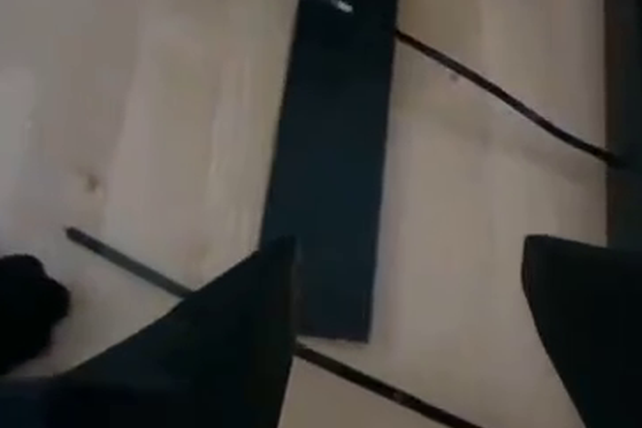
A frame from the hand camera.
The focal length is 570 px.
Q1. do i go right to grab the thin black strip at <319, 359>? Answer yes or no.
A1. No.

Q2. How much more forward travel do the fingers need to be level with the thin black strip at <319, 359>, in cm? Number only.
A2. 8.9

